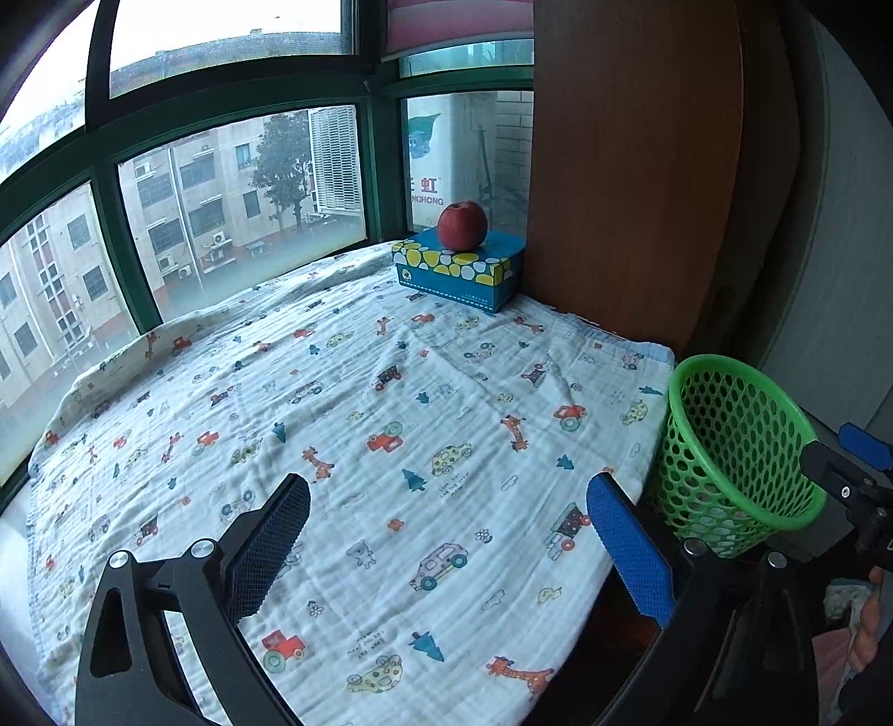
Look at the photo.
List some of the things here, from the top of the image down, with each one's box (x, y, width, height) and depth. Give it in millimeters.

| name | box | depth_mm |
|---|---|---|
| red apple | [437, 200, 51, 52] | 513 |
| blue cardboard box | [392, 228, 133, 84] | 510 |
| white patterned cloth | [28, 245, 645, 481] | 261 |

